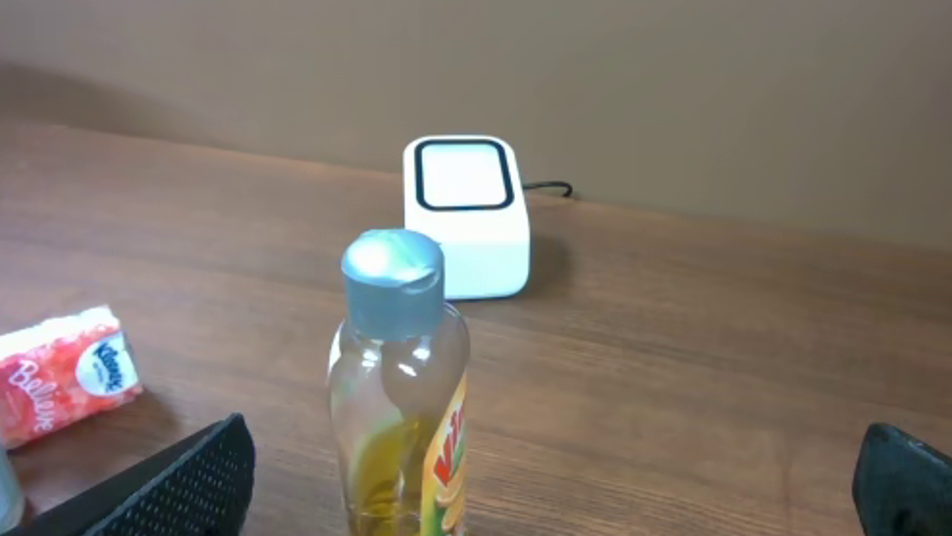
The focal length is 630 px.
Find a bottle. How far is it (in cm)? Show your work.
Position in the image: (403, 400)
Opposite edges: (328, 401), (463, 400)
Size in the image = sqrt((463 - 328)^2 + (401 - 400)^2) = 135 px
Actual size: about 4.3 cm
Distance from the camera = focal length * actual size / size in the image = 630 * 4.3 / 135 = 20.1 cm
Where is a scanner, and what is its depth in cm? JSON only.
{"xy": [467, 214], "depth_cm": 45.2}
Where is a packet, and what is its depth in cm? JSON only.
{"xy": [60, 378], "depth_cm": 31.3}
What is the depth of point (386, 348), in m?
0.194
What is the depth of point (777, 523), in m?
0.304
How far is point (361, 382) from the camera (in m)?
0.196
